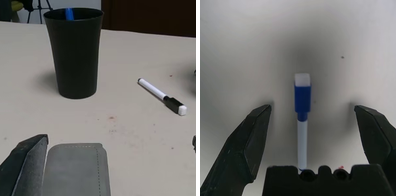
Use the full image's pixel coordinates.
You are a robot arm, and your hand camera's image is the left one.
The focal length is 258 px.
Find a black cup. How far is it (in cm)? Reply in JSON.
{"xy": [75, 51], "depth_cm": 33.5}
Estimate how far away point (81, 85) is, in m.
0.37
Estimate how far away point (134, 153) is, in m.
0.28
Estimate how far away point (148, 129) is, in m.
0.31
